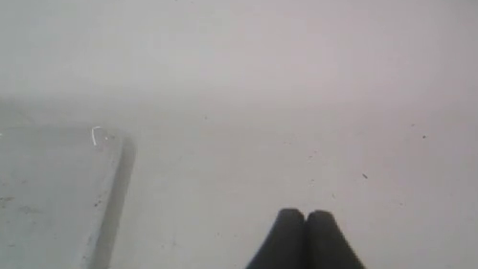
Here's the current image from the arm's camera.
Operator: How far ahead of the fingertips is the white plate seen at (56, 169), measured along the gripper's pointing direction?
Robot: The white plate seen at (56, 169): 0.231 m.
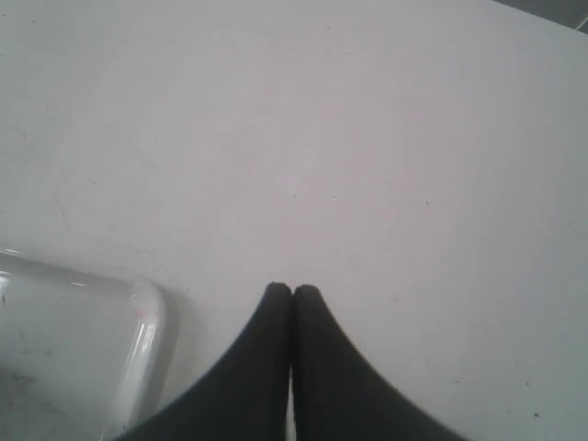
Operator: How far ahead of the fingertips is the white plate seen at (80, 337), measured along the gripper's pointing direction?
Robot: The white plate seen at (80, 337): 0.148 m.
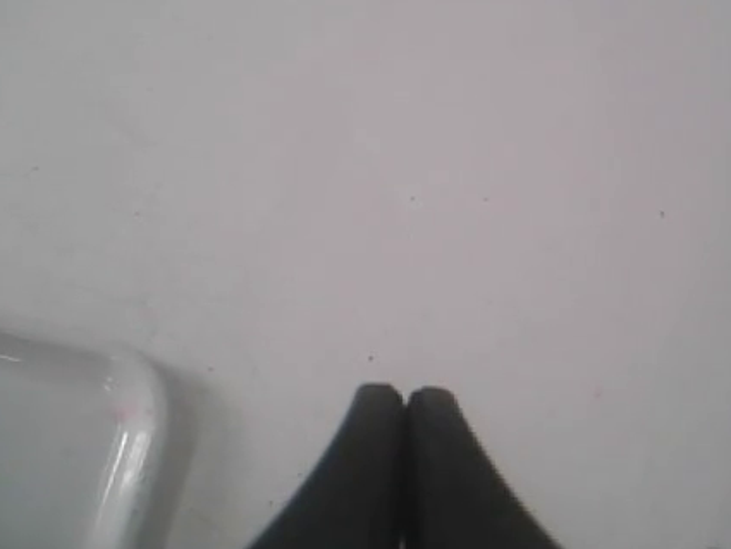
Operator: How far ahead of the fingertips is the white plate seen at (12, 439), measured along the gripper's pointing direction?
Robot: The white plate seen at (12, 439): 0.155 m.
